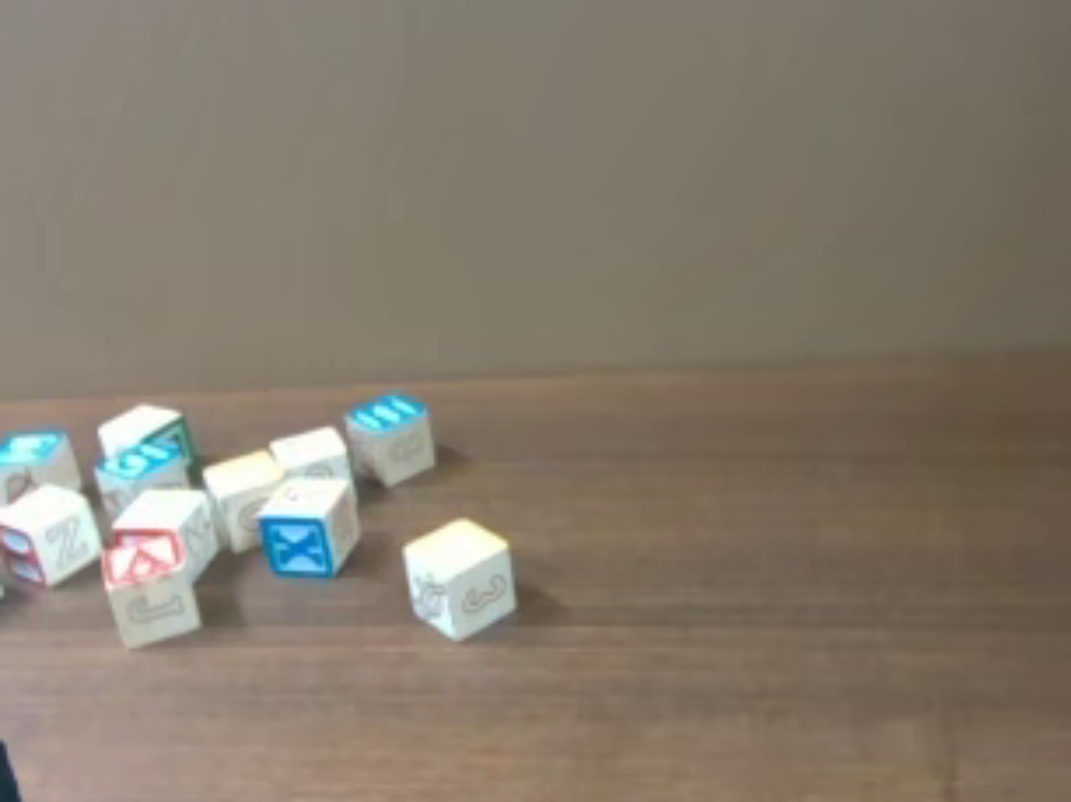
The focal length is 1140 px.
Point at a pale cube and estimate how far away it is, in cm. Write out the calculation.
Position in the image: (43, 527)
Edge pixels: (4, 557), (92, 513)
Size in the image = √((92 - 4)² + (557 - 513)²) = 98 px
True size ≈ 4.0 cm
Depth = focal length × true size / size in the image = 1140 × 4.0 / 98 = 46.5 cm
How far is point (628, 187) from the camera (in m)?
0.591
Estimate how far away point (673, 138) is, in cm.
57.7
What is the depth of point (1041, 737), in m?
0.349
